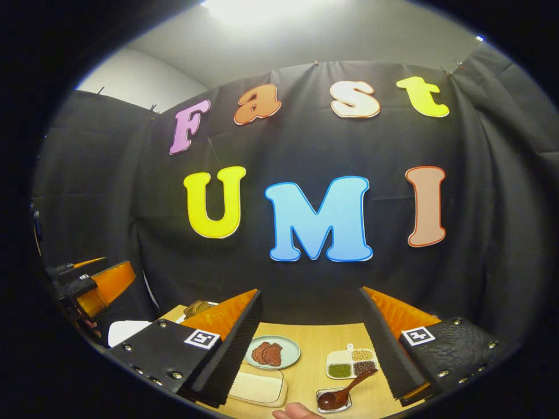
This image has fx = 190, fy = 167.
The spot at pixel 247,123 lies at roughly 67 cm from the camera.
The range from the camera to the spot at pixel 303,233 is 58 cm.
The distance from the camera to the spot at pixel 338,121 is 56 cm.
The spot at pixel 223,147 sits 69 cm from the camera.
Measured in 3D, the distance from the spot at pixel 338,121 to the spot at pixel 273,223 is 46 cm.
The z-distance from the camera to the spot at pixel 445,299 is 41 cm.
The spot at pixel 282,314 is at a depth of 61 cm.
